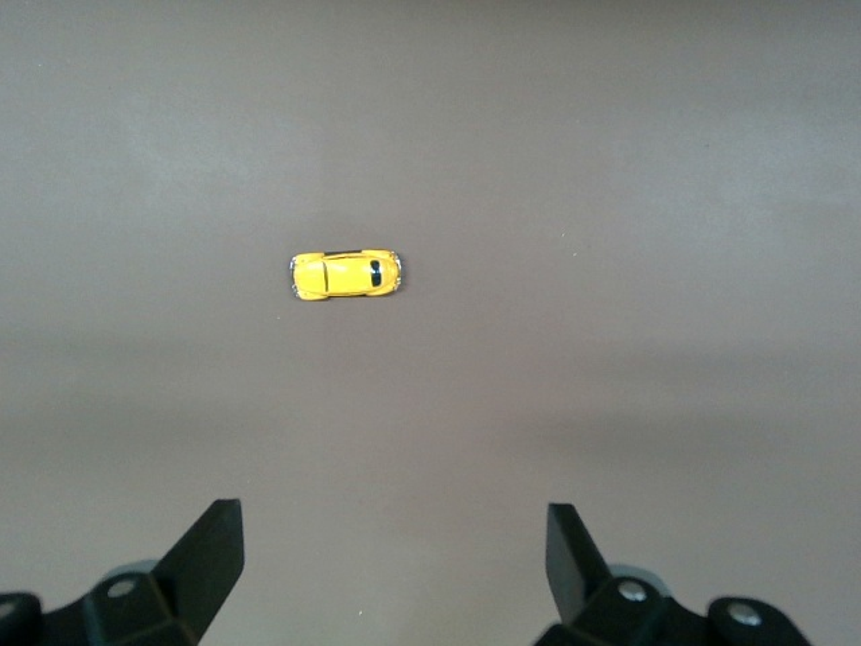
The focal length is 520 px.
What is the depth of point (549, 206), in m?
0.53
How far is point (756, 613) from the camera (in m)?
0.10
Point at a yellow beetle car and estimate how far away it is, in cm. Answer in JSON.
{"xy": [366, 272], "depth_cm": 51.0}
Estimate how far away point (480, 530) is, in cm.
58.8
